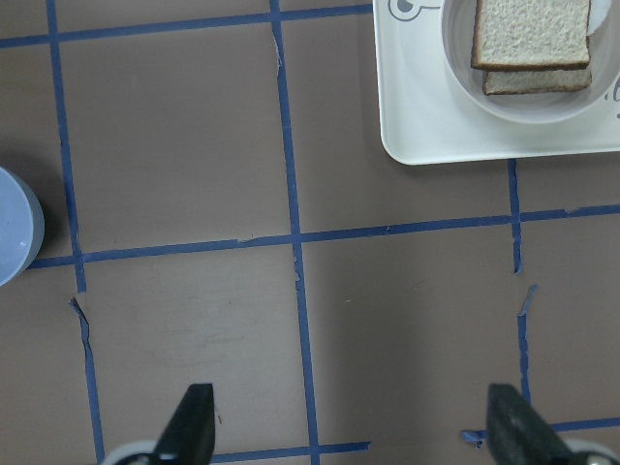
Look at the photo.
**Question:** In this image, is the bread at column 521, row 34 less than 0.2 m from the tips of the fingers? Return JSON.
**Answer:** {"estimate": false}

